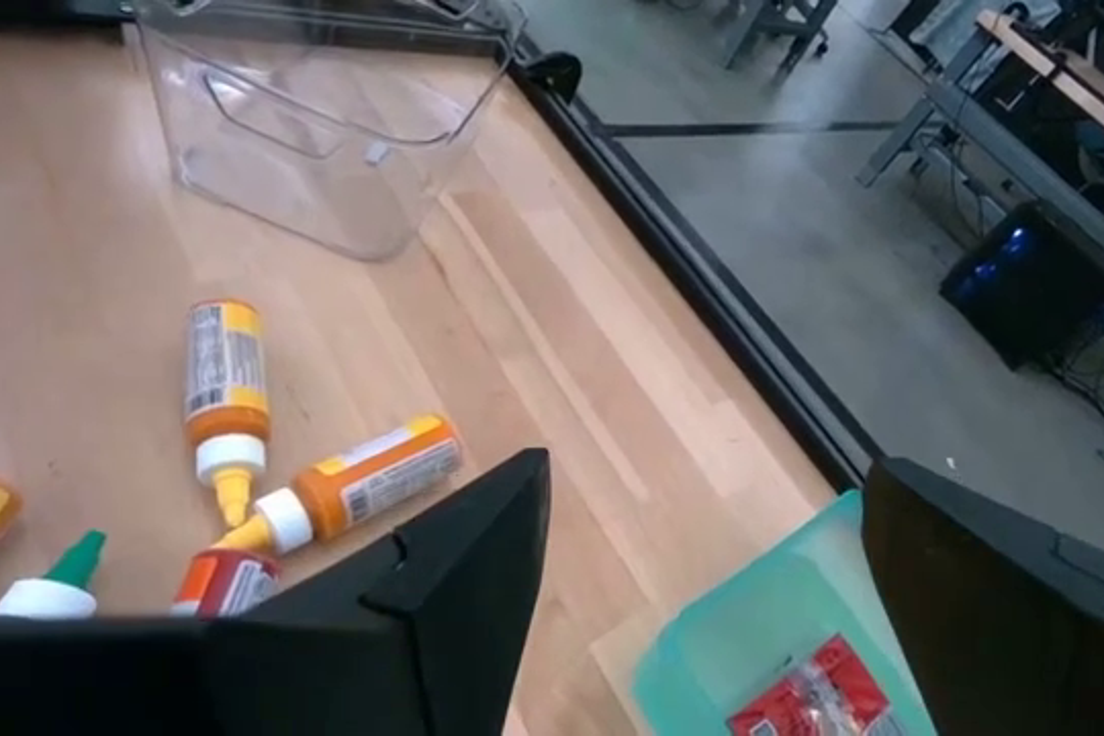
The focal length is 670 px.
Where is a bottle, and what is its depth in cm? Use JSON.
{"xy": [354, 483], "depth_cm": 31.3}
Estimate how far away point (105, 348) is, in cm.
33.3
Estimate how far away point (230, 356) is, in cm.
32.5
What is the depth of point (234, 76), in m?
0.36
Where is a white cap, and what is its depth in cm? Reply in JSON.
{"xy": [232, 450], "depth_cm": 30.1}
